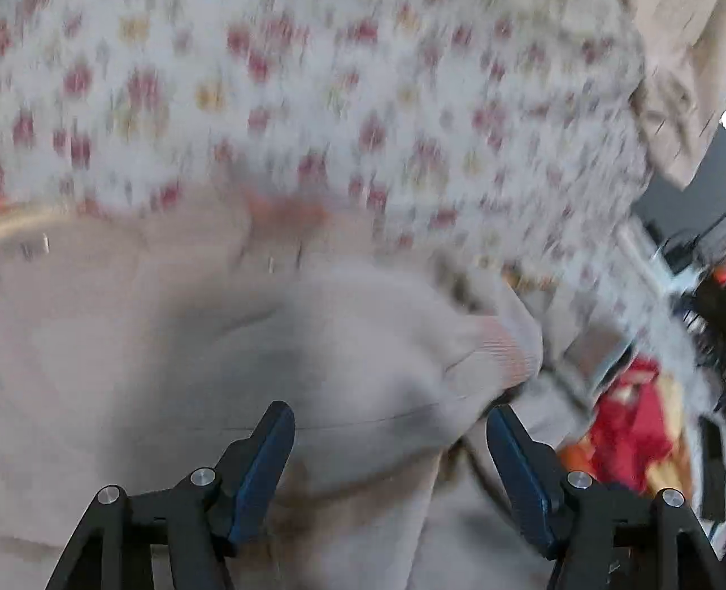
Which is closest to the camera between the spot at column 335, row 189 and the spot at column 314, row 420?
1) the spot at column 314, row 420
2) the spot at column 335, row 189
=> 1
depth from camera for the spot at column 336, row 545
1) 22 cm
2) 7 cm
3) 12 cm
=> 3
I wonder if the spot at column 561, row 511 is further away from the camera than the spot at column 330, row 400.
1) No
2) Yes
=> 1
The spot at column 640, row 205 closer than 40 cm to the lens?
1) Yes
2) No
=> 2
i need the depth for the spot at column 252, row 41
1) 11 cm
2) 21 cm
3) 40 cm
4) 6 cm
=> 2
